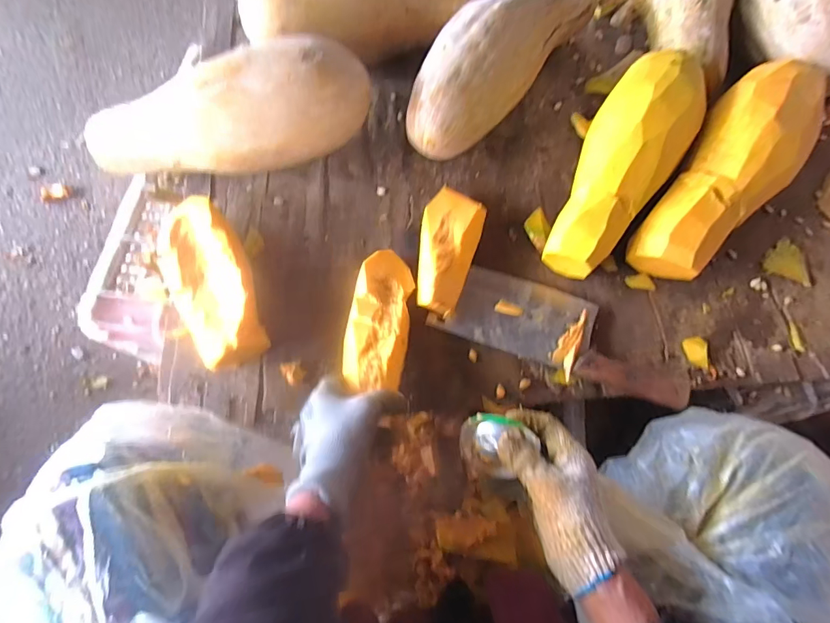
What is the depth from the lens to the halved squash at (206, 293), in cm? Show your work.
Edge pixels: (181, 201), (239, 364)
Actual span across the view ≈ 20.5 cm
Apparent span = √((239 − 181)² + (364 − 201)²) = 173 px
Focal length ≈ 430 px
Distance = focal length × actual span / apparent span = 430 × 20.5 / 173 = 51.0 cm
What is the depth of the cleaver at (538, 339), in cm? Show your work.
Edge pixels: (454, 295), (689, 387)
Actual span across the view ≈ 29.5 cm
Apparent span = √((689 − 454)² + (387 − 295)²) = 252 px
Distance = focal length × actual span / apparent span = 430 × 29.5 / 252 = 50.3 cm
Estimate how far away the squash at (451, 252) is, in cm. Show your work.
Edge pixels: (463, 194), (422, 307)
Actual span across the view ≈ 14.9 cm
Apparent span = √((463 − 422)² + (307 − 194)²) = 120 px
Distance = focal length × actual span / apparent span = 430 × 14.9 / 120 = 53.4 cm
